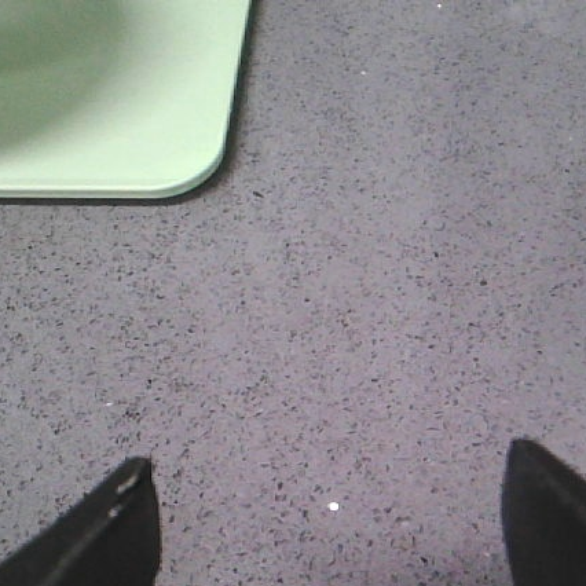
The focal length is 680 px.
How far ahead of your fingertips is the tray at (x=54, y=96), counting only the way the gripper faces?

About 32 centimetres

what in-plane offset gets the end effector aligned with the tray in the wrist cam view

Left by 16 centimetres and up by 5 centimetres

